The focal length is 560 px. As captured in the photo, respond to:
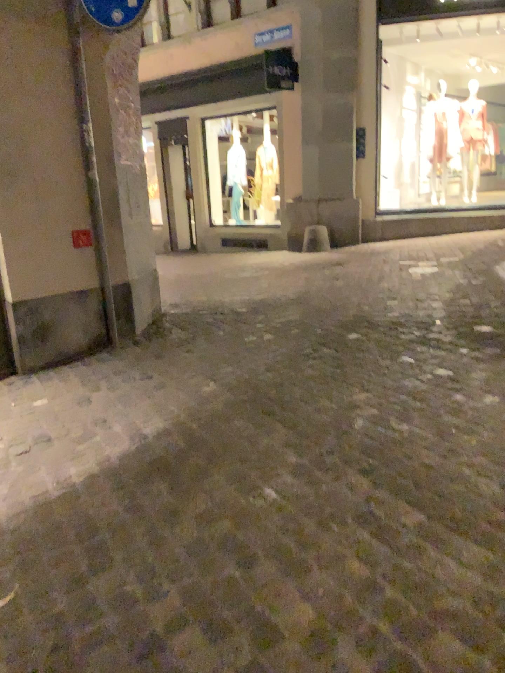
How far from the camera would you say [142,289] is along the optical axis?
15.3 feet

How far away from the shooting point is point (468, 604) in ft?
5.24

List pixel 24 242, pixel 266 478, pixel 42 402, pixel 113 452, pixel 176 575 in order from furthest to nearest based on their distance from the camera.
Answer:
pixel 24 242, pixel 42 402, pixel 113 452, pixel 266 478, pixel 176 575

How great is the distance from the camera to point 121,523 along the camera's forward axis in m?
2.18

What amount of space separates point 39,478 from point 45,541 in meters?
0.53

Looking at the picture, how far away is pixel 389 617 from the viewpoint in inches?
62.0

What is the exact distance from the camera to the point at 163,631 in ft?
5.42

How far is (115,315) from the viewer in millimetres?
4363

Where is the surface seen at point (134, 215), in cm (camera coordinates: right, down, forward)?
(-95, -92, 452)

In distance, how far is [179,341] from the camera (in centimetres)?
422

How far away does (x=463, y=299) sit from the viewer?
13.5ft

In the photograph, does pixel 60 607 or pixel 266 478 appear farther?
pixel 266 478

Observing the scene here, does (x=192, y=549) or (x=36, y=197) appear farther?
(x=36, y=197)

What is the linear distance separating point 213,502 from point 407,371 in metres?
1.48

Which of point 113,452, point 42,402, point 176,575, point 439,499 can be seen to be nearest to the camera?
point 176,575

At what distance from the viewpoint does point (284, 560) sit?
1859 mm

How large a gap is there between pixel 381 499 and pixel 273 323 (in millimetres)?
2322

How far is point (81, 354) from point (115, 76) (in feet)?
6.85

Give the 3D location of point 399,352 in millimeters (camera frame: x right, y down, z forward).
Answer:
(911, 142, 3430)

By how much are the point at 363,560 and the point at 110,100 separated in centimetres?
360

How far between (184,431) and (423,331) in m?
1.79

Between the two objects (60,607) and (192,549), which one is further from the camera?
(192,549)

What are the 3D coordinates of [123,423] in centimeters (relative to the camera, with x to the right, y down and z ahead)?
(-70, 51, 305)
